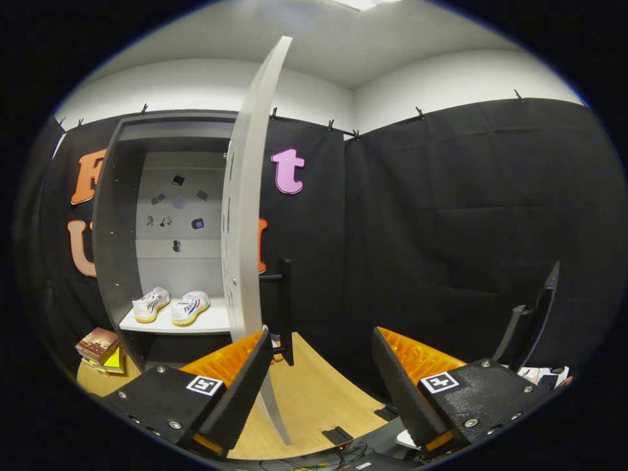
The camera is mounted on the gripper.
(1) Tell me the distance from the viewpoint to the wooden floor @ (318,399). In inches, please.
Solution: 18.9 inches.
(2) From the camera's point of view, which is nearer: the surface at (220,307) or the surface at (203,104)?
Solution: The surface at (220,307).
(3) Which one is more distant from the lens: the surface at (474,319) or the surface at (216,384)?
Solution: The surface at (474,319).
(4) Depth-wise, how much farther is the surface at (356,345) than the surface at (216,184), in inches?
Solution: 14.8 inches.
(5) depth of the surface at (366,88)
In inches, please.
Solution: 59.8 inches.
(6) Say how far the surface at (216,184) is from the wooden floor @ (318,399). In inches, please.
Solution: 35.6 inches.
